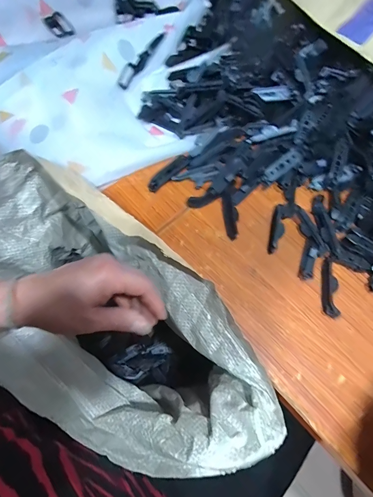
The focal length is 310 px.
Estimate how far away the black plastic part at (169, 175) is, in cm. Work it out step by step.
Opposite edges: (148, 189), (190, 155)
True span: about 7.5 cm
Span in pixels = sqrt((190 - 148)^2 + (189 - 155)^2) = 54 px
Depth = focal length * true span / span in pixels = 310 * 7.5 / 54 = 43.1 cm
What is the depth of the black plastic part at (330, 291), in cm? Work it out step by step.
Opposite edges: (328, 257), (332, 318)
True span: about 7.7 cm
Span in pixels = sqrt((332 - 328)^2 + (318 - 257)^2) = 61 px
Depth = focal length * true span / span in pixels = 310 * 7.7 / 61 = 39.1 cm
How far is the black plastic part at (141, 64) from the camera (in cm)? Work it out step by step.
Opposite edges: (165, 32), (118, 86)
True span: about 11.8 cm
Span in pixels = sqrt((165 - 118)^2 + (86 - 32)^2) = 72 px
Depth = focal length * true span / span in pixels = 310 * 11.8 / 72 = 50.8 cm
